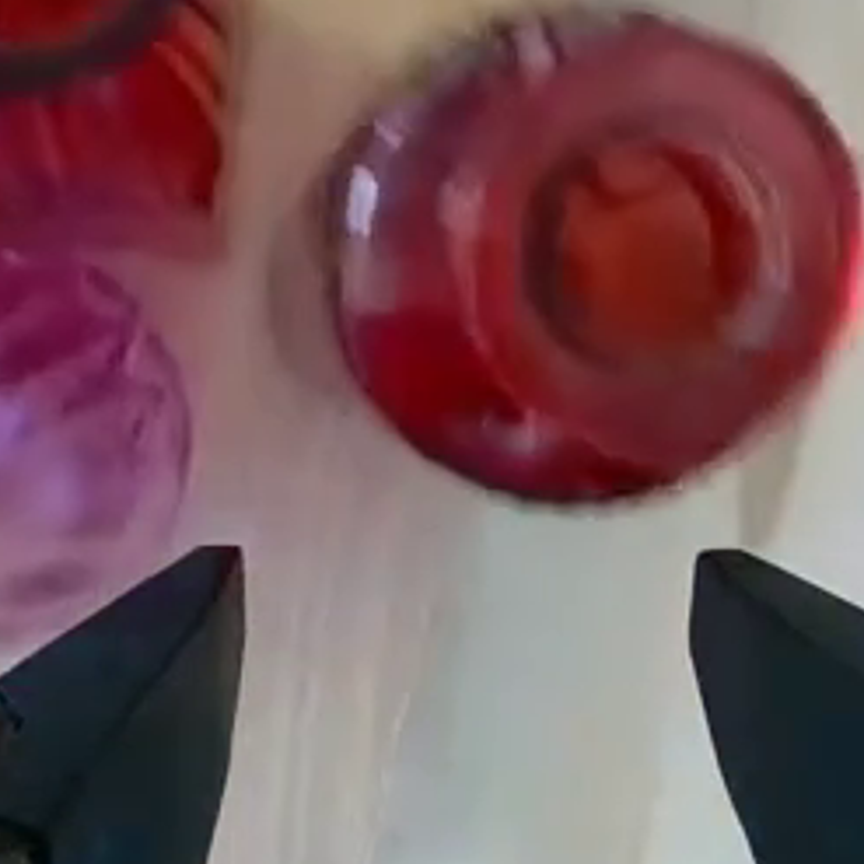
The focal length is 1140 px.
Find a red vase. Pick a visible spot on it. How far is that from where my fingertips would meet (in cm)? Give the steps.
Where the fingertips would meet: pixel (486, 598), depth ≈ 11.0 cm
Red vase: pixel (596, 183), depth ≈ 9.5 cm
Ahead = object depth - fingertip depth = 9.5 - 11.0 = -1.5 cm
Right of the fingertips ≈ 0.8 cm
Down from the fingertips ≈ -3.7 cm
Distance = sqrt(ahead^2 + right^2 + down^2) = sqrt((-1.5)^2 + 0.8^2 + (-3.7)^2) = 4.1 cm
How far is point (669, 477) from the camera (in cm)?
10.0
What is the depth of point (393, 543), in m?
0.23
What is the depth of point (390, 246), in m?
0.10
